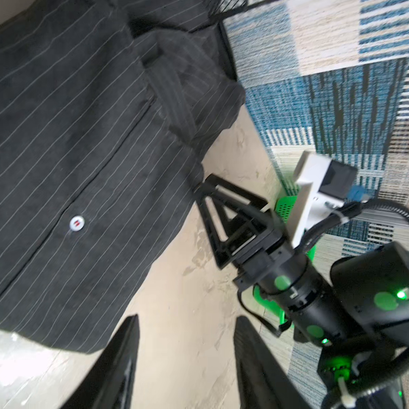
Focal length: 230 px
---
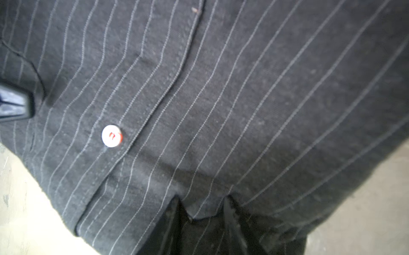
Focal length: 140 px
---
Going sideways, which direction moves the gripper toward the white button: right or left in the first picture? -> left
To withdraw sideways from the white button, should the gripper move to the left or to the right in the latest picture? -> right
